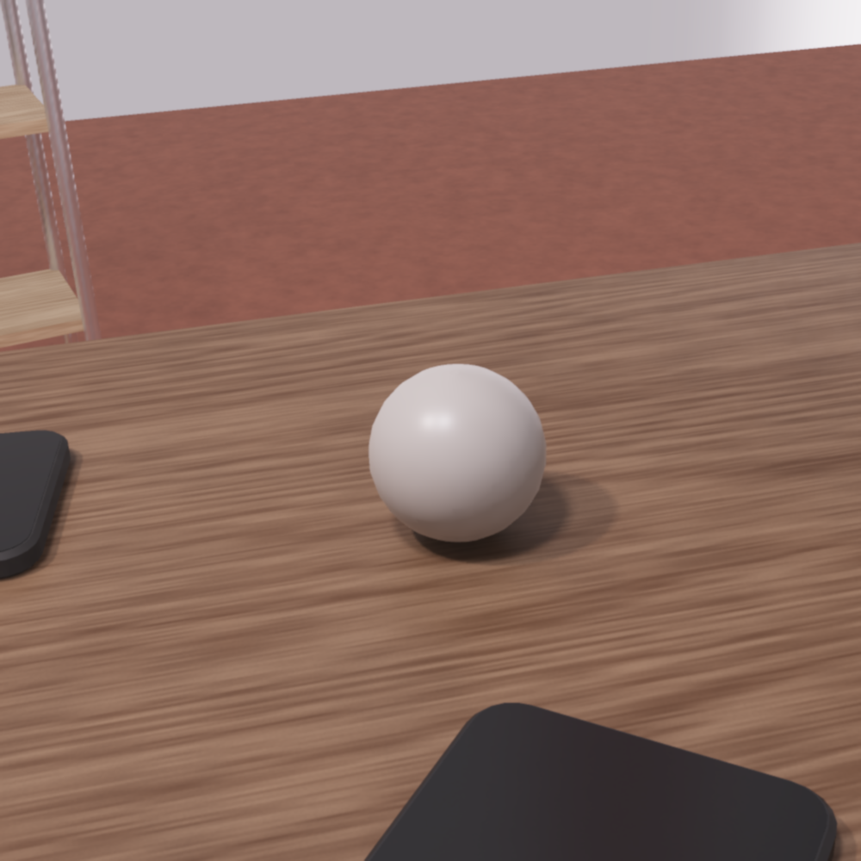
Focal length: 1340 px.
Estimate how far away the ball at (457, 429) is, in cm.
34.8
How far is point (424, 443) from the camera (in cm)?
33.3
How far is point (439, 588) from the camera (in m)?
0.341
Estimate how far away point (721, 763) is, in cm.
26.7
